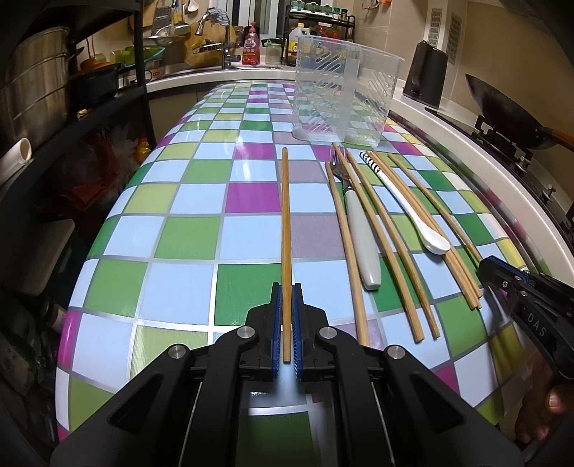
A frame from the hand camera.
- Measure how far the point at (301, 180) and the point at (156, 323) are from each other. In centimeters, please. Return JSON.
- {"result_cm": 18.4}
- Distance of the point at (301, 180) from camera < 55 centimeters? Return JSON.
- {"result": true}
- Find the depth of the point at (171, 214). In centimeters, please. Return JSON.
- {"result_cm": 17.1}
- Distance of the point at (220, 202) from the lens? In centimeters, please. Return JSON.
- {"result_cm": 18.9}
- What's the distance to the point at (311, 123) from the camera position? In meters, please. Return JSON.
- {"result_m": 0.285}
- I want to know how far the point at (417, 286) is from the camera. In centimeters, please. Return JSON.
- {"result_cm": 13.7}
